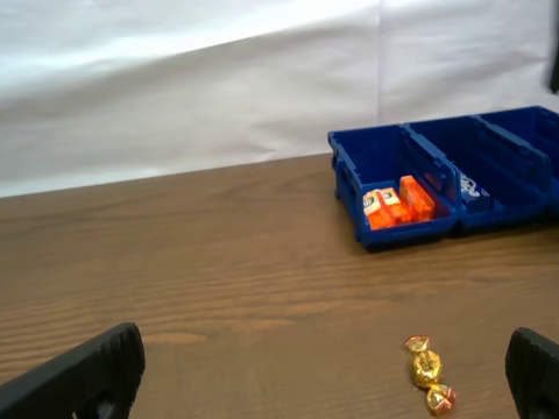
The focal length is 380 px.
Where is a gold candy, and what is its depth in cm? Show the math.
Position in the image: (426, 368)
Opposite edges: (414, 380), (442, 368)
Size in the image = √((442 - 414)² + (380 - 368)²) = 30 px
Actual size ≈ 2.1 cm
Distance = focal length × actual size / size in the image = 380 × 2.1 / 30 = 26.6 cm
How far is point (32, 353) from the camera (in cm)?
31.5
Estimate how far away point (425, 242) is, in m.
0.407
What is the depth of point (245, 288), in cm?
36.7
